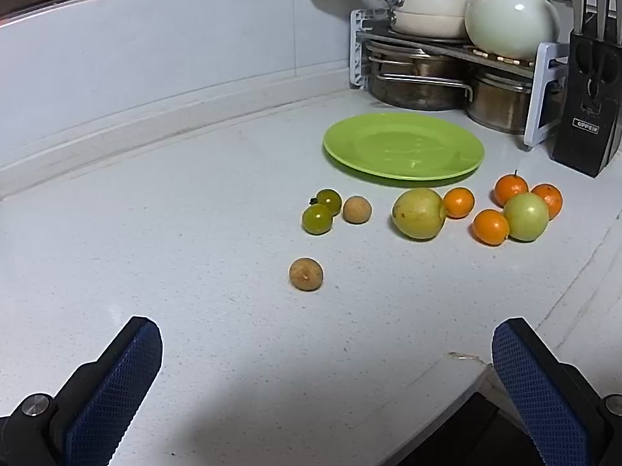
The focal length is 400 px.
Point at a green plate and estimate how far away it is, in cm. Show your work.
Position in the image: (409, 147)
Edges: (324, 138), (484, 153)
Apparent span = √((484 − 324)² + (153 − 138)²) = 161 px
Actual span ≈ 22.1 cm
Distance from the camera = focal length × actual span ÷ apparent span = 400 × 22.1 ÷ 161 = 54.9 cm
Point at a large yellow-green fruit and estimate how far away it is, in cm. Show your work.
Position in the image: (420, 212)
Edges: (392, 214), (446, 214)
Apparent span = 446 − 392 = 54 px
Actual span ≈ 5.1 cm
Distance from the camera = focal length × actual span ÷ apparent span = 400 × 5.1 ÷ 54 = 37.8 cm
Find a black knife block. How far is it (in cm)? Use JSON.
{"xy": [598, 79], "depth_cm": 43.2}
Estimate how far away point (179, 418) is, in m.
0.220
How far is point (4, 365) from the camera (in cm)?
23.0
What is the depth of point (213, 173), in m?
0.505
